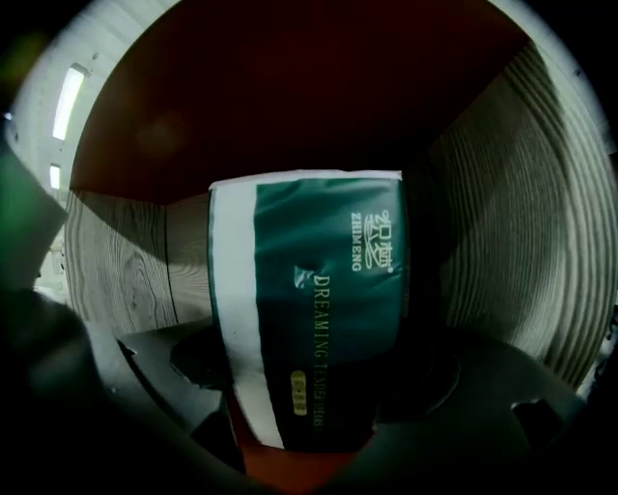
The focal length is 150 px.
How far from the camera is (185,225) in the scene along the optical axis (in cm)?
14.5

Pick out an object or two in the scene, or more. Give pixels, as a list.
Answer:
- pack (320,308)

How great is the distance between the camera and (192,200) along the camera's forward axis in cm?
14.3

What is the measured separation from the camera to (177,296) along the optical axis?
151 mm

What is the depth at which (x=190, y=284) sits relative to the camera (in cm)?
14.6

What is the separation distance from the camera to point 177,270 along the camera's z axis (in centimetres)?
14.9

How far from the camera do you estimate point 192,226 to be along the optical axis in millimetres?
144

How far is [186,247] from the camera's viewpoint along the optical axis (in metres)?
0.146
